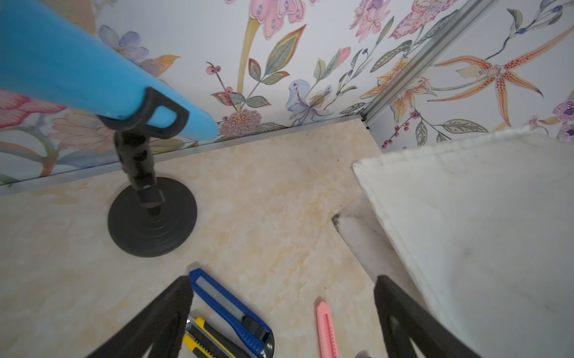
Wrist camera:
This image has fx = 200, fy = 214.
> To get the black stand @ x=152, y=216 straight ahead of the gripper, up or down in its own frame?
down
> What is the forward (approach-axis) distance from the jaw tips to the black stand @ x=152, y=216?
approximately 17 cm
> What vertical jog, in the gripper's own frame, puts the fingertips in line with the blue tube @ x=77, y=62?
up by 9 cm
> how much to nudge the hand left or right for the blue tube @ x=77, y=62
left by 9 cm
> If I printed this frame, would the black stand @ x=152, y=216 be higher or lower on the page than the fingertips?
higher
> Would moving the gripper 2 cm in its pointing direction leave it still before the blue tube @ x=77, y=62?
yes
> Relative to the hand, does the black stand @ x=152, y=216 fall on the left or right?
left
